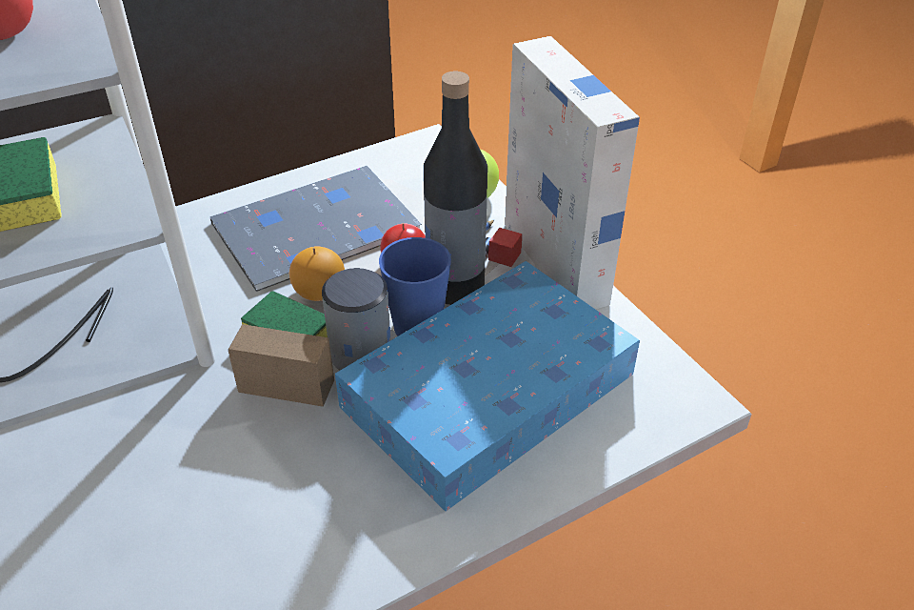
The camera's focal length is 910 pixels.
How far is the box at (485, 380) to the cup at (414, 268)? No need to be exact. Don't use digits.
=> twenty centimetres
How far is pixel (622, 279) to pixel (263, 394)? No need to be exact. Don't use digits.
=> one hundred forty-three centimetres
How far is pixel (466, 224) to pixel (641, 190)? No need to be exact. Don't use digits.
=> one hundred sixty-two centimetres
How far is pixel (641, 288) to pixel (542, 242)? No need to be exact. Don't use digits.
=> one hundred sixteen centimetres
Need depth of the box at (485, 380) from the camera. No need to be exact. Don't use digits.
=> ninety-nine centimetres
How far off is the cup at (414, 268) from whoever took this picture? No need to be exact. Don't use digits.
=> one hundred eleven centimetres
